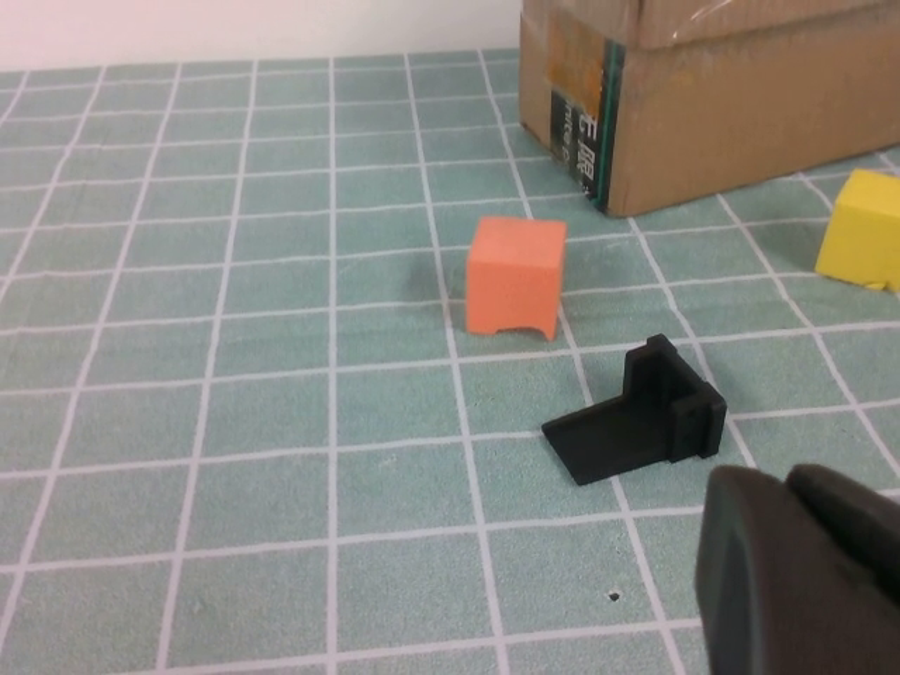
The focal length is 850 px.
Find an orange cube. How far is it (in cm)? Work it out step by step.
Position in the image: (516, 274)
Opposite edges: (510, 329), (519, 218)
Size in the image = √((519 − 510)² + (329 − 218)²) = 111 px
True size ≈ 4.5 cm
Distance from the camera = focal length × true size / size in the image = 850 × 4.5 / 111 = 34.5 cm
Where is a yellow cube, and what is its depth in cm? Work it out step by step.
Position in the image: (861, 229)
Opposite edges: (856, 282), (878, 172)
Size in the image = √((878 − 856)² + (282 − 172)²) = 112 px
True size ≈ 4.8 cm
Distance from the camera = focal length × true size / size in the image = 850 × 4.8 / 112 = 36.4 cm
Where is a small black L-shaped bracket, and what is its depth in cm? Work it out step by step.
Position in the image: (640, 411)
Opposite edges: (576, 484), (700, 378)
Size in the image = √((700 − 576)² + (484 − 378)²) = 163 px
True size ≈ 5.5 cm
Distance from the camera = focal length × true size / size in the image = 850 × 5.5 / 163 = 28.7 cm
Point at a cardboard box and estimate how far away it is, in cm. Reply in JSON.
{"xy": [703, 99], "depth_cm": 38.3}
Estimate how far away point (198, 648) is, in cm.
25.0
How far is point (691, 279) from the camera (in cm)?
37.7
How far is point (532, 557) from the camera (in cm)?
27.0
